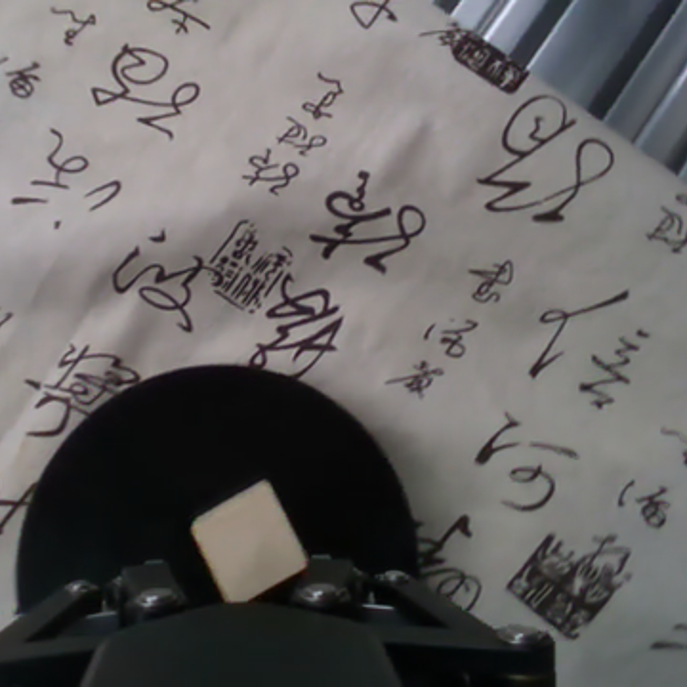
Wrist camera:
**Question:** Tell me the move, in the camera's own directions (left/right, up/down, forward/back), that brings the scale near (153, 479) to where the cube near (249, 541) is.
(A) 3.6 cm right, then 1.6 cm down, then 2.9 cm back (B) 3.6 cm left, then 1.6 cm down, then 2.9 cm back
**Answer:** (A) 3.6 cm right, then 1.6 cm down, then 2.9 cm back

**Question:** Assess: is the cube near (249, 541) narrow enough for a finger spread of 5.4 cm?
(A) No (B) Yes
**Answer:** (B) Yes

